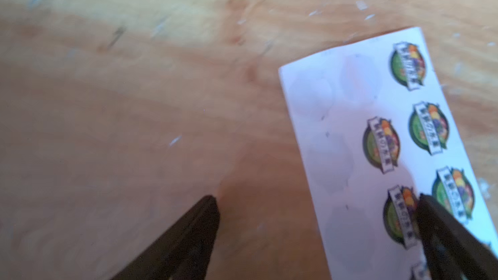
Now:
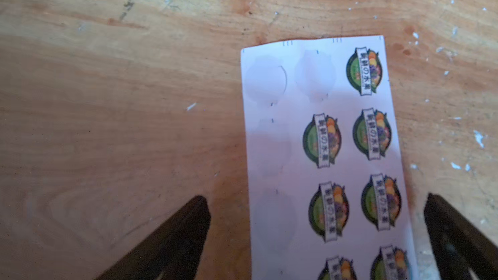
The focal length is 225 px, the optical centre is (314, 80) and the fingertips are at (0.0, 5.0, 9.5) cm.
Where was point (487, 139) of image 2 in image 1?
[494, 189]
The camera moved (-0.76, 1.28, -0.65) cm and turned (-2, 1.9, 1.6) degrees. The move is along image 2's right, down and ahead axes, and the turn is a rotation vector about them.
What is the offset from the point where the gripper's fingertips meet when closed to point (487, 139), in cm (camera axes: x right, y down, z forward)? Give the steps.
In image 1: (494, 189)
Lens distortion: small
With the camera's turn undone = (494, 189) rotated by (2, -1.9, -1.6) degrees = (482, 172)
Disparity in y = 172 - 139 = 33 px
Pixels from centre = 172 - 80 = 92 px
Depth = (focal length · move down - pixels from centre · move ahead) / disparity = (225 · 1.28 - 92 · (-0.65)) / 33 = (288 - (-59.8)) / 33 = 347.8 / 33 = 10.5 cm
Right of the camera ≈ 8.1 cm
Down from the camera ≈ 2.6 cm
From the fingertips = (right, down, depth) - fingertips = (8.1, 2.6, 10.5) - (0.0, 5.0, 9.5) = (8.1, -2.4, 1.0) cm
Between the fingers? no
